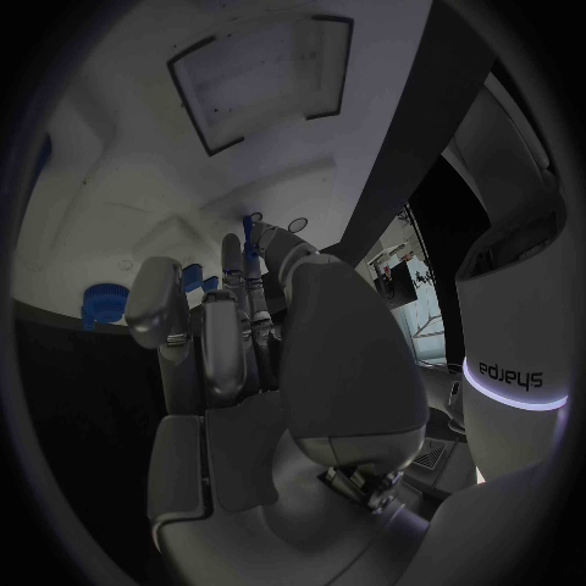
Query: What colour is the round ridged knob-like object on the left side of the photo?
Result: It is blue.
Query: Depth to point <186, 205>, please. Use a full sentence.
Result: The estimated depth of point <186, 205> from the camera is 3.8 in.
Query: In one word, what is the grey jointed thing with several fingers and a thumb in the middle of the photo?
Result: Hand
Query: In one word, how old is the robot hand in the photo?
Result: Unknown
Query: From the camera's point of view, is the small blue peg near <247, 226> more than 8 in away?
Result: No.
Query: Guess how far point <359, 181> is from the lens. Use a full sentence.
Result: Point <359, 181> has a depth from the camera of 5.7 in.
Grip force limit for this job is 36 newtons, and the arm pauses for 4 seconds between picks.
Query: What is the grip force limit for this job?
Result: 36 newtons
